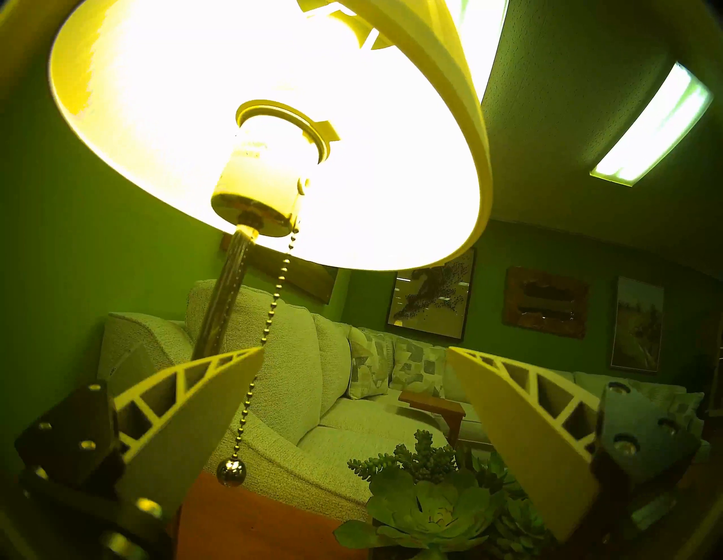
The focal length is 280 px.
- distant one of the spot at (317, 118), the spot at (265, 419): the spot at (265, 419)
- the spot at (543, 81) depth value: 1386 millimetres
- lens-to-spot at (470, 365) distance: 92 millimetres
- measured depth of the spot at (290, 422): 731 millimetres
